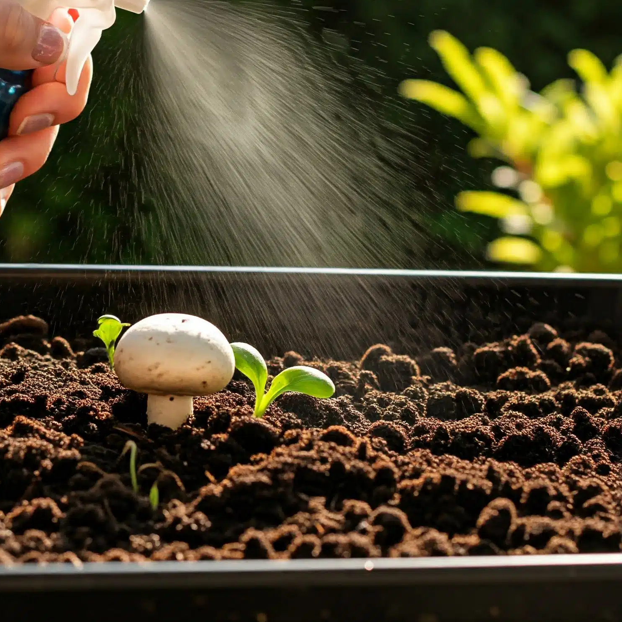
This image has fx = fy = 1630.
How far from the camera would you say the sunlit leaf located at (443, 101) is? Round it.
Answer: It's roughly 114 centimeters from the lens.
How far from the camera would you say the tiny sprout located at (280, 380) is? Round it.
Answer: It's roughly 68 centimeters from the lens.
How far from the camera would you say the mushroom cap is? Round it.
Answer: It's roughly 65 centimeters from the lens.
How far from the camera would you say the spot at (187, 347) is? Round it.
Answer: It's roughly 65 centimeters from the lens.
